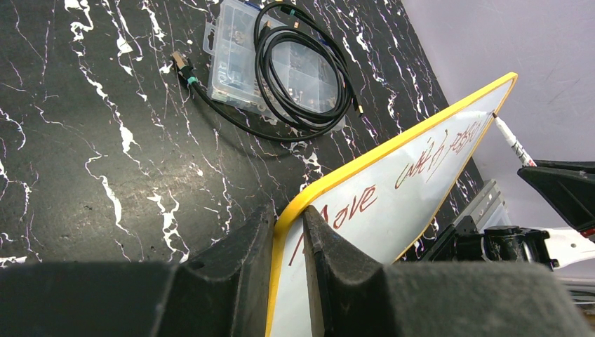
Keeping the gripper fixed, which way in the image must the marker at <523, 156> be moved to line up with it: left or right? Left.
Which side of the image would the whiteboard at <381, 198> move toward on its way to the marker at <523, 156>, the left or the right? Right.
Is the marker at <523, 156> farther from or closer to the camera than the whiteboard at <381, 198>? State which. Farther.
